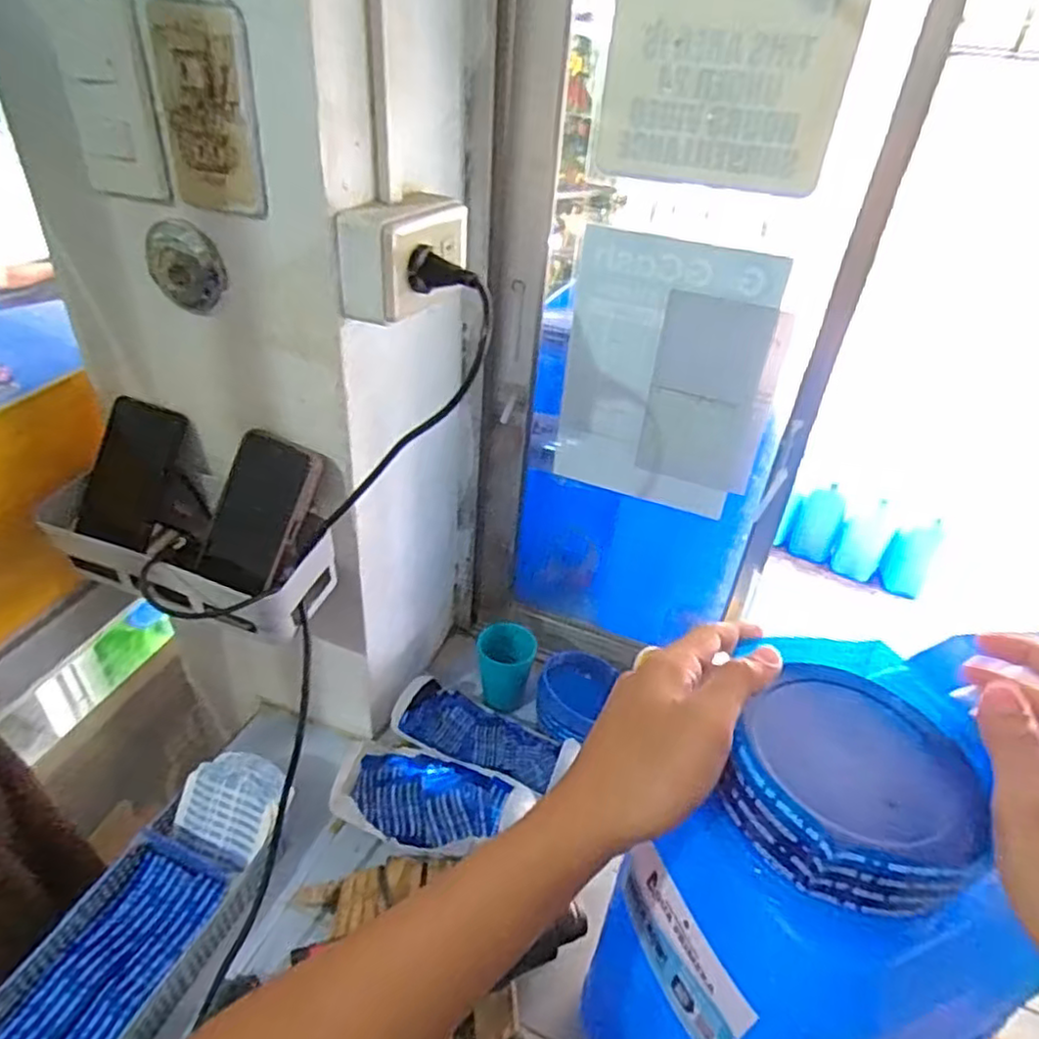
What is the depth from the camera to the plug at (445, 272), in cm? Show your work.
Edges: (413, 250), (477, 288)
Physical size across the line of sight ≈ 5.6 cm
Apparent size = √((477 − 413)² + (288 − 250)²) = 74 px
Focal length ≈ 670 px
Depth = focal length × physical size ÷ apparent size = 670 × 5.6 ÷ 74 = 50.7 cm
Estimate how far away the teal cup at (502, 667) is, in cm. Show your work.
Edges: (506, 621), (506, 713)
Physical size across the line of sight ≈ 11.5 cm
Apparent size = 713 − 621 = 92 px
Depth = focal length × physical size ÷ apparent size = 670 × 11.5 ÷ 92 = 83.8 cm
